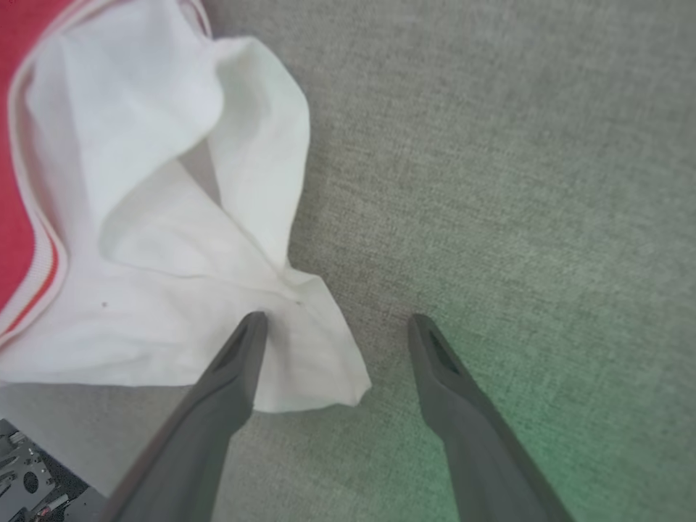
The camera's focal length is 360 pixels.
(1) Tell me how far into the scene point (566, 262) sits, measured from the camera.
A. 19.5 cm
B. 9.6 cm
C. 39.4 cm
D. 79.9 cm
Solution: B
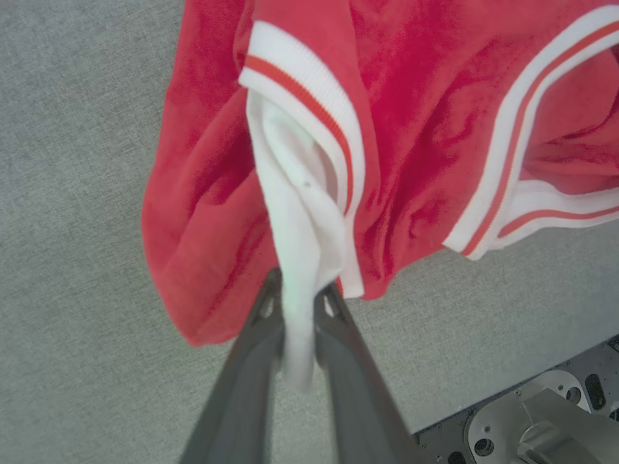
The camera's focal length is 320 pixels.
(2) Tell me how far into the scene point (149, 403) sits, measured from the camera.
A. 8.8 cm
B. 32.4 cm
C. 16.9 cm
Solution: C
